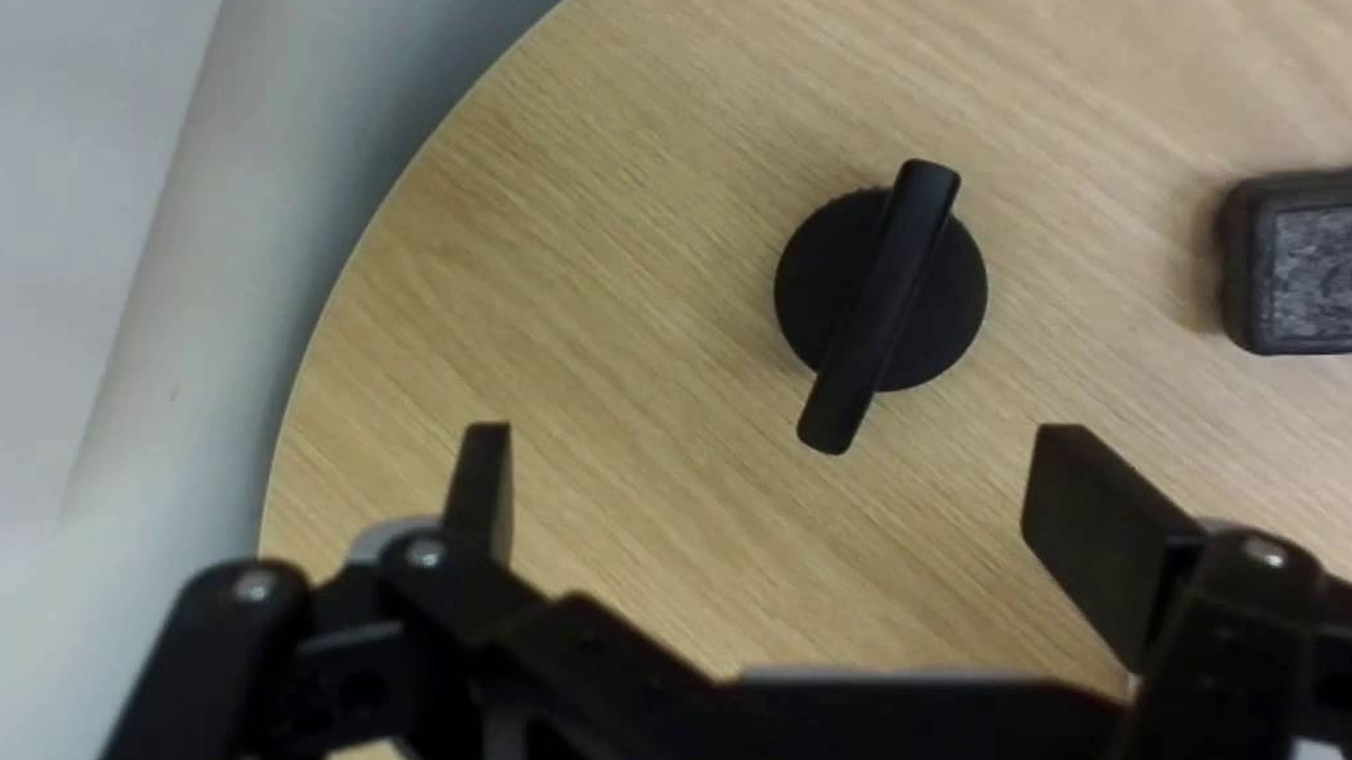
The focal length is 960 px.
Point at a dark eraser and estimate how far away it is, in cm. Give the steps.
Location: (1312, 227)
Edges: (1314, 172), (1321, 352)
Size in the image = sqrt((1321 - 1314)^2 + (352 - 172)^2) = 180 px
Physical size: about 5.2 cm
Distance = focal length * physical size / size in the image = 960 * 5.2 / 180 = 27.7 cm
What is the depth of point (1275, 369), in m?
0.301
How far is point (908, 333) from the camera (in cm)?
32.0
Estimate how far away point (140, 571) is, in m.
0.412
